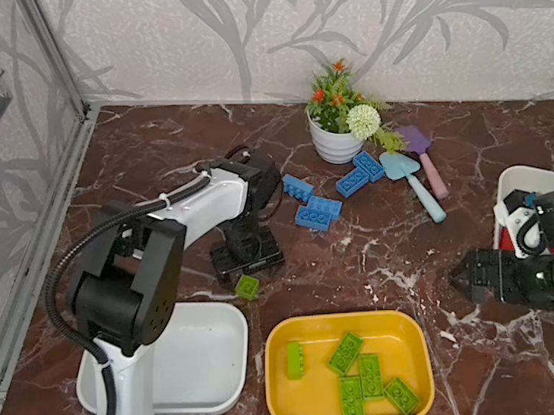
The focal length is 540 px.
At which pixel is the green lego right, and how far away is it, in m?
(343, 356), 0.851 m
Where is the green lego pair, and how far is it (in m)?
(398, 391), 0.815 m
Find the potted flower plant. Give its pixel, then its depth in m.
(343, 120), 1.013 m
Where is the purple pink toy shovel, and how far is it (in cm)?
(416, 140), 116.2 cm
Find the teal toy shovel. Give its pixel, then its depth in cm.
(396, 166), 109.7 cm
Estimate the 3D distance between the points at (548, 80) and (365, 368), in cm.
79.1
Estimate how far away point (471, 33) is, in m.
1.14
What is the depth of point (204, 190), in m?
0.65
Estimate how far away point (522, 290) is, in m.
0.65
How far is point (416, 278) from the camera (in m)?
0.96
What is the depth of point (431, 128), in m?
1.20
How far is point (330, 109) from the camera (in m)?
1.02
